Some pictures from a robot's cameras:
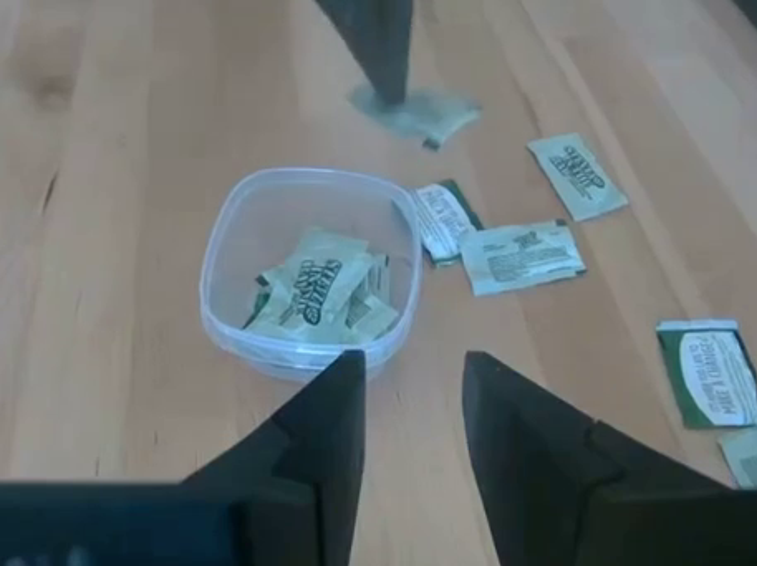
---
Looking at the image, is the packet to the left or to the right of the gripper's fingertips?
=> right
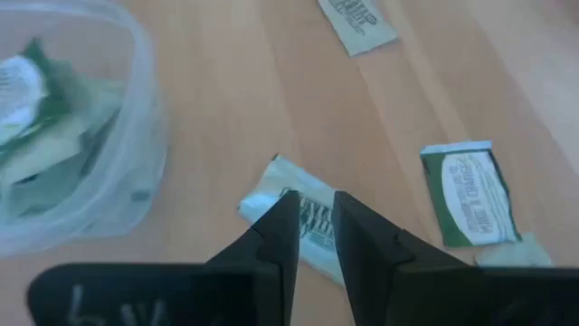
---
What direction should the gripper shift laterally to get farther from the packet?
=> left
